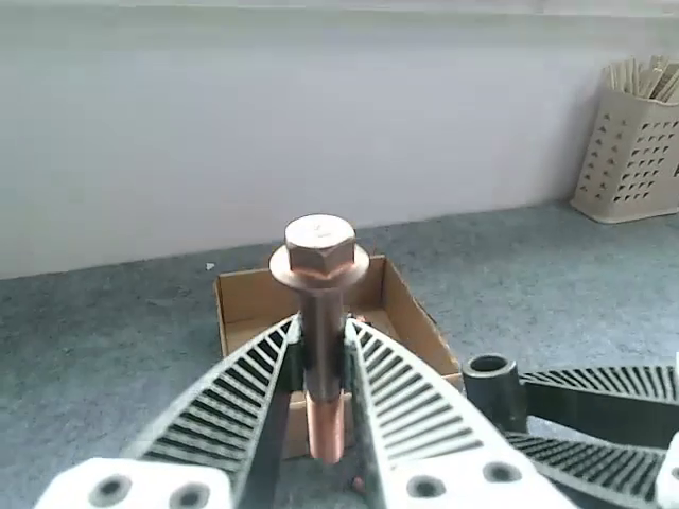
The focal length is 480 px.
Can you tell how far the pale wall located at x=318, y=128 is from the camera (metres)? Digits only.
0.496
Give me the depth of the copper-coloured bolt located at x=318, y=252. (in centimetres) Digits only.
9.8
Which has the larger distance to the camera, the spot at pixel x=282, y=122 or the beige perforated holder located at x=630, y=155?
beige perforated holder located at x=630, y=155
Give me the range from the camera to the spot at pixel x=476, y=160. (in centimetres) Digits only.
59.1
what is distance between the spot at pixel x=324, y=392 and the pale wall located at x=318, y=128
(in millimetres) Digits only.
411
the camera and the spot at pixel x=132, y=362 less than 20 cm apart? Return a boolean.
false
